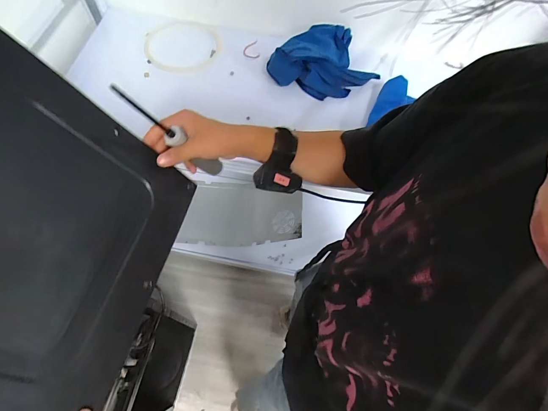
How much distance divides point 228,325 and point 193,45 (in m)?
1.069

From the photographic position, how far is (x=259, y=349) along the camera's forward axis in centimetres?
126.9

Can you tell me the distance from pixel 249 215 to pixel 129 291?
98.4 cm

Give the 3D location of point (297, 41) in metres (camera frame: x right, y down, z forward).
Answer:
(0.056, -0.391, 0.740)

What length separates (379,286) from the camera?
0.312m

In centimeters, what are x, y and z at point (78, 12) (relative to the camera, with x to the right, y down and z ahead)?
(-50.4, -49.8, 80.0)

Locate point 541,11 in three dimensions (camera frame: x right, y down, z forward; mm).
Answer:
(600, -435, 695)

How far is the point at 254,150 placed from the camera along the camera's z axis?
443 millimetres

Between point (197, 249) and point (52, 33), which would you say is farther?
point (197, 249)

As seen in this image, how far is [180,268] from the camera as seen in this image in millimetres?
1404

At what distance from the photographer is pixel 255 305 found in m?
1.364

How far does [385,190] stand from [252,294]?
112.4cm

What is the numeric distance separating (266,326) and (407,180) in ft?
3.755

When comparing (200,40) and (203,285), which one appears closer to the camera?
(200,40)

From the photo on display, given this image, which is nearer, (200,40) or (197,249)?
(200,40)

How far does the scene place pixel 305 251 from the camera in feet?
4.442

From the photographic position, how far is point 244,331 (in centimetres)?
131.2

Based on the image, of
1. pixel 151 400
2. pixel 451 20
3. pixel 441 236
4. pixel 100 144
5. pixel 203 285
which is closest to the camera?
pixel 441 236

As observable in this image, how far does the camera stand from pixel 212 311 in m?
1.346

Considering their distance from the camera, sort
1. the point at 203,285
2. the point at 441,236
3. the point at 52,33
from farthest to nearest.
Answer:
1. the point at 203,285
2. the point at 52,33
3. the point at 441,236

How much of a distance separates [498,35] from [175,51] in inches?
30.66

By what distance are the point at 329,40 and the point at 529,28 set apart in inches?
18.27

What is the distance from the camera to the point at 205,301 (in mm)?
1364
